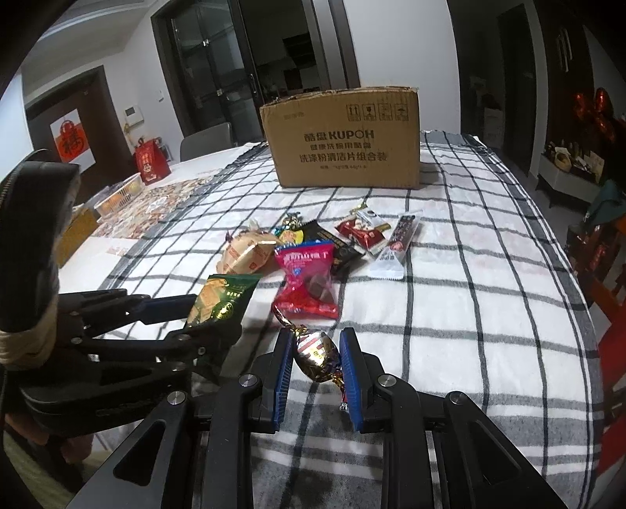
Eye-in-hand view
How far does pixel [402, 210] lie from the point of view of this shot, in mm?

297 millimeters.

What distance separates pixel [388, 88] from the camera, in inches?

12.7 inches.

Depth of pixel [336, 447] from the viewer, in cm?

12.5 centimeters.

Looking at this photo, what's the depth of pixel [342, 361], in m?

0.103 meters.

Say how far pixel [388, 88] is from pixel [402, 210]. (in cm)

24.4 centimeters.

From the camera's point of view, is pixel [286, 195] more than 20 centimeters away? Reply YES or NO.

YES.

